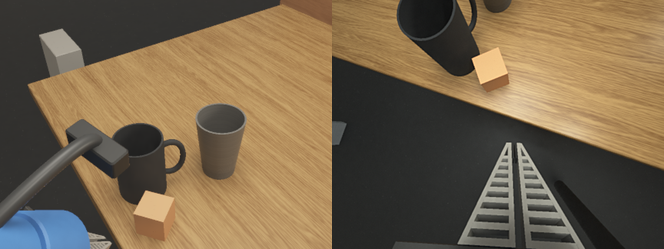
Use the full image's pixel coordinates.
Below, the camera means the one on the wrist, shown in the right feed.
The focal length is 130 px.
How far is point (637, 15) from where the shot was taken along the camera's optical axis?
23.5cm

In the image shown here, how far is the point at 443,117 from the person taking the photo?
4.256 feet

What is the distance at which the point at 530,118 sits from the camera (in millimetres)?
250

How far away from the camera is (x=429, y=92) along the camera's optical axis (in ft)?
4.378

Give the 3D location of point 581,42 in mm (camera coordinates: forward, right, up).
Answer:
(245, 156, 152)

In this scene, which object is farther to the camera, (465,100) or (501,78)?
(465,100)

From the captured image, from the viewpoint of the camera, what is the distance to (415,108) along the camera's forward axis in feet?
4.419

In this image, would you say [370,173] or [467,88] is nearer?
[467,88]

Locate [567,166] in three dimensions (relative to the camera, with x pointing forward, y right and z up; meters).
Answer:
(1.115, 0.583, -0.358)

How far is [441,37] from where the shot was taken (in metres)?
0.169

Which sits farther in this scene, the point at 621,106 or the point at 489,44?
the point at 489,44

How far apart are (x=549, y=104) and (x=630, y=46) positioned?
6.68 inches

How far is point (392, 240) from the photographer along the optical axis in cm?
130.0

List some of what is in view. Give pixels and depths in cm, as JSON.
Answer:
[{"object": "cube", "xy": [490, 70], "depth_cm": 21.7}, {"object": "mug", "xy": [447, 42], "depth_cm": 18.1}]

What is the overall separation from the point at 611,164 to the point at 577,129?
1.178 meters

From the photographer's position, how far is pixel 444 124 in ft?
4.239

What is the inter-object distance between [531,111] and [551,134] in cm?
98.8

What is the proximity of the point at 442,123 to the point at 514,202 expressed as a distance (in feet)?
3.228
